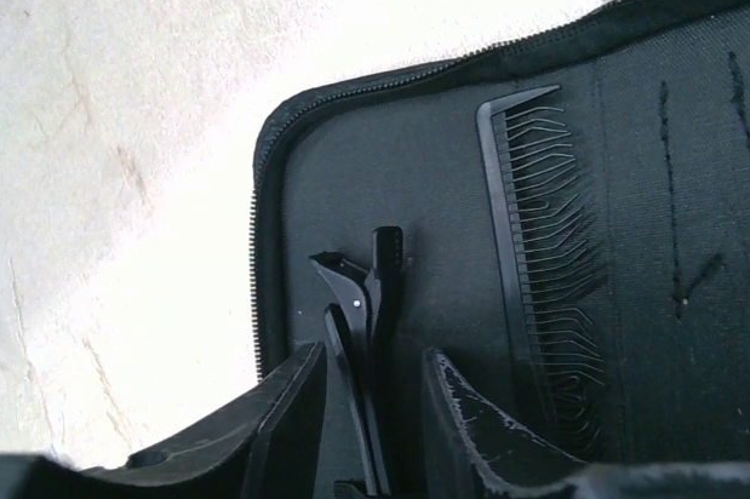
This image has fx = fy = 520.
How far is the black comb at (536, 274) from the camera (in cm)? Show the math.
True span ≈ 2.6 cm
Edges: (501, 280), (601, 265)
Apparent span = √((601 − 501)² + (280 − 265)²) = 101 px
Depth = focal length × true span ÷ apparent span = 520 × 2.6 ÷ 101 = 13.4 cm
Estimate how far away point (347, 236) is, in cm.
15.8
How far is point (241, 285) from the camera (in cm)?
18.4
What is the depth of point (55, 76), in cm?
21.7
